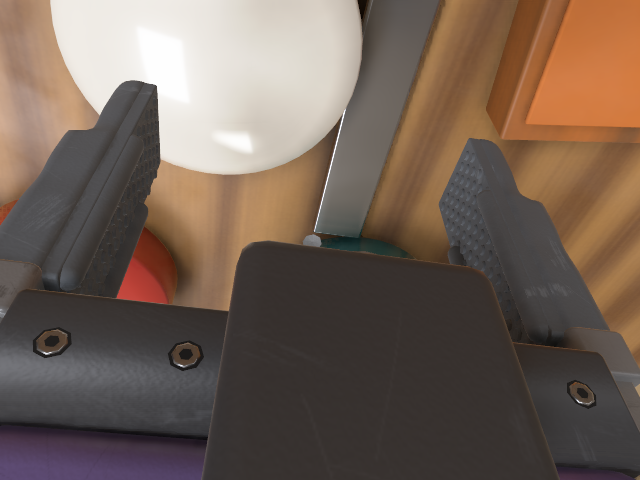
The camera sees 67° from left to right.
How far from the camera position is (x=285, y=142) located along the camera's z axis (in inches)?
8.26

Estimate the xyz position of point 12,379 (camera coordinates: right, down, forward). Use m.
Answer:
(-0.039, 0.018, 0.061)

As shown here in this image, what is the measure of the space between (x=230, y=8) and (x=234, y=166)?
0.068 metres

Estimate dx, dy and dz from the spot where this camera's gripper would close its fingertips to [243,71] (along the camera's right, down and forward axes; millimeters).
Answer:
(-27, -36, 32)

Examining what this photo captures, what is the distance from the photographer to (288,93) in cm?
19.4

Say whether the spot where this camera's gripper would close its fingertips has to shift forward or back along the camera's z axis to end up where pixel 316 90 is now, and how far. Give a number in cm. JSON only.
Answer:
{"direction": "forward", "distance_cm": 3.8}

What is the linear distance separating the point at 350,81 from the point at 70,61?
111 millimetres

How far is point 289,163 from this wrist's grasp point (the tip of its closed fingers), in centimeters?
10.9

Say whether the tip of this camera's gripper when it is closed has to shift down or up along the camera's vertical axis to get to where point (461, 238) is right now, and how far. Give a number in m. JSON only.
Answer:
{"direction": "down", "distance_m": 0.029}

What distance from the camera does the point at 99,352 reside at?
66 mm

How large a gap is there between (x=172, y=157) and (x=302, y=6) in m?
0.087

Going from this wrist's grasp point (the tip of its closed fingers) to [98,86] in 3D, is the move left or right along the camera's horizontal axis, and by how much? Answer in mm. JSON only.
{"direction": "left", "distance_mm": 85}

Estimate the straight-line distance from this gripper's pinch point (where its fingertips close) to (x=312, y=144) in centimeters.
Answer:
6.6

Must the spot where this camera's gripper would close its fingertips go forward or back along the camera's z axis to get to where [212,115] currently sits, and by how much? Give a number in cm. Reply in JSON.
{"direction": "forward", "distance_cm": 4.5}

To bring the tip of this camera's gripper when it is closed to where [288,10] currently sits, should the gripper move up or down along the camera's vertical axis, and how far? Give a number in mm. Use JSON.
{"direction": "up", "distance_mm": 53}

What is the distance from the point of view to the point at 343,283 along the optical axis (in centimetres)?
5.4

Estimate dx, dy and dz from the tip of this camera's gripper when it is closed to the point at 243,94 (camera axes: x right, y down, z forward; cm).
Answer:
(-2.8, -2.9, 3.9)

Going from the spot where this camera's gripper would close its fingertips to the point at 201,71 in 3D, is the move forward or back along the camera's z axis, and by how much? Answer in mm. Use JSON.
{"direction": "forward", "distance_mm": 32}

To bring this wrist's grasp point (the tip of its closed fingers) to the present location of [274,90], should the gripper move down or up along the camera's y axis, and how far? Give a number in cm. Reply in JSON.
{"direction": "up", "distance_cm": 3.1}

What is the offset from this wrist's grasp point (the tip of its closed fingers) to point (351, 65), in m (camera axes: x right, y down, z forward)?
(0.015, -0.041, 0.037)
